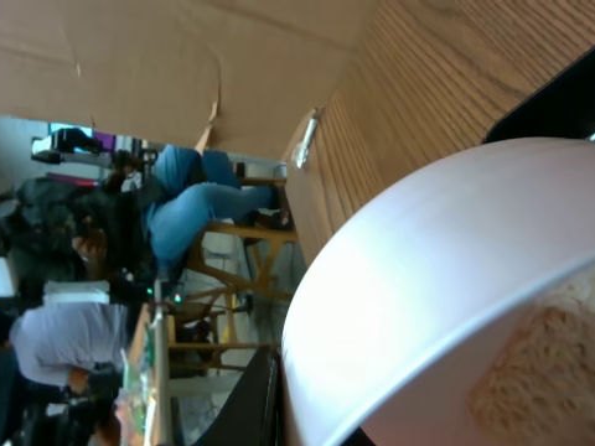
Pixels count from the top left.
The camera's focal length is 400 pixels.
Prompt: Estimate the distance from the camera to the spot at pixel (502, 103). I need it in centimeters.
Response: approx. 23.4 cm

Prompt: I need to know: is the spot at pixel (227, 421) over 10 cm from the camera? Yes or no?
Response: no

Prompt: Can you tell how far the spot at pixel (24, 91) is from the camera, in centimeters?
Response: approx. 33.7 cm

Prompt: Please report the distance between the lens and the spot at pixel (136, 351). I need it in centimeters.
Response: approx. 144.5 cm

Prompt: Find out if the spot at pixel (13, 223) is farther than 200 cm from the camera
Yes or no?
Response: no

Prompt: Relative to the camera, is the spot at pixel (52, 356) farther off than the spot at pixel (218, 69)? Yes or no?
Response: yes

